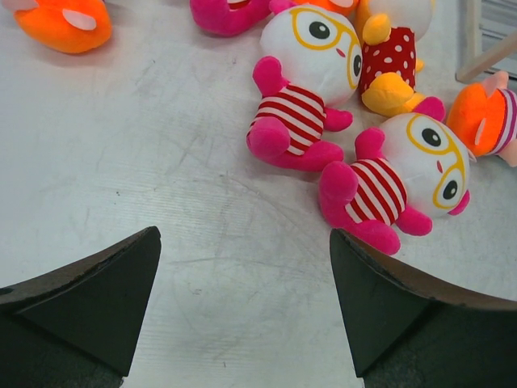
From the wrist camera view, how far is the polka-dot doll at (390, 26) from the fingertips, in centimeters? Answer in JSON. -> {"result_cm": 33.6}
